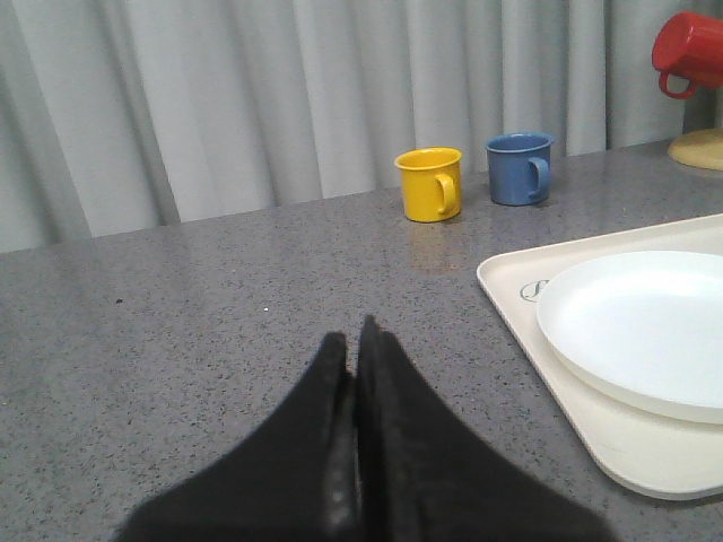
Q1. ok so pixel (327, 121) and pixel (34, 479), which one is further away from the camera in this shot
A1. Pixel (327, 121)

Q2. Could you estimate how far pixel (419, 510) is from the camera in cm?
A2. 6.1 centimeters

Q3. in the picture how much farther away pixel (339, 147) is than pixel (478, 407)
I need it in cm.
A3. 39.9 centimeters

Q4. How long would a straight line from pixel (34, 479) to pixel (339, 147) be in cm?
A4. 51.7 centimeters

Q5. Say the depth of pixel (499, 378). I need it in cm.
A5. 37.1 centimeters

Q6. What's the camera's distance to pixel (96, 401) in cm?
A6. 41.6 centimeters

